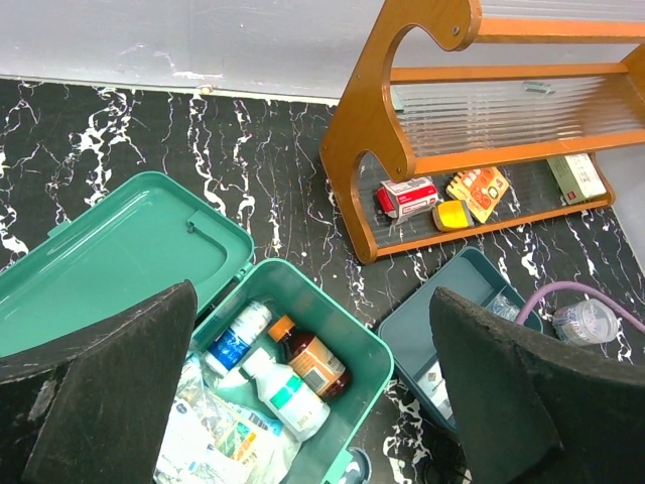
is the blue label at <229, 348> left of the jaws
Yes.
need to line the fingers up with the green label at <278, 400>, which way, left or right?
Left.
Is the orange cap at <283, 325> to the gripper's left or to its right?
Left.
Quick check: fingertips to the blue label at <229, 348>, along the approach axis, how far? (Unit: mm) No need to be exact.
100 mm.
